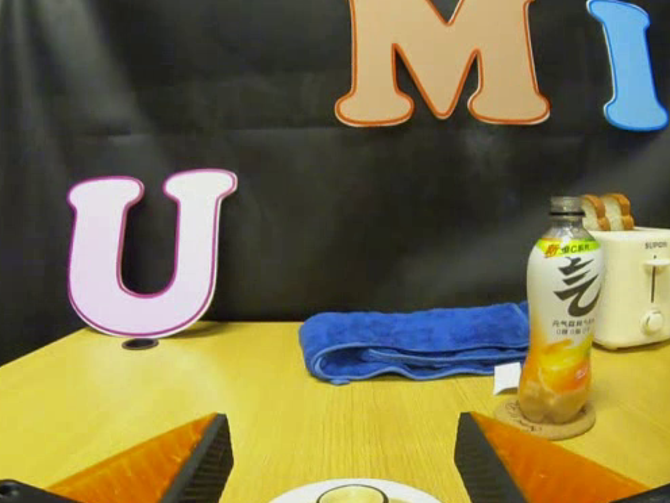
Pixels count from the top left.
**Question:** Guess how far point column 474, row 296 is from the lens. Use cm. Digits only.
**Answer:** 66

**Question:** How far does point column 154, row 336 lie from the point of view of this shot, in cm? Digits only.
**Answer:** 58

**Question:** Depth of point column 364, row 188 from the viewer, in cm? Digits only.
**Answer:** 63

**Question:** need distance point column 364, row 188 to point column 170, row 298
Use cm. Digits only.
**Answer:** 34

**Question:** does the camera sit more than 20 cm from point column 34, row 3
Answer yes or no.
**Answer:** Yes.

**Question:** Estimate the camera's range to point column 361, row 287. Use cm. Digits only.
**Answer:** 66

